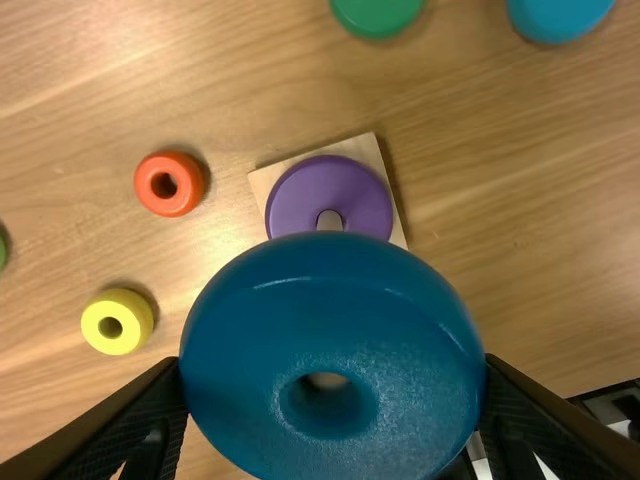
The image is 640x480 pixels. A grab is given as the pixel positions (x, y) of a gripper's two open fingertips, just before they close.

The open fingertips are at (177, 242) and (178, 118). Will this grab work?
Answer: Yes

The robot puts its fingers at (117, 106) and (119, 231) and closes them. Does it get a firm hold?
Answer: No

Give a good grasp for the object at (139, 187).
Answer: [[155, 135], [193, 227]]

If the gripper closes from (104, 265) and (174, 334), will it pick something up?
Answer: No

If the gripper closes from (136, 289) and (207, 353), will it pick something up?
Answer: No

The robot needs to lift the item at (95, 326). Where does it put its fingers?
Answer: [[86, 282], [158, 348]]

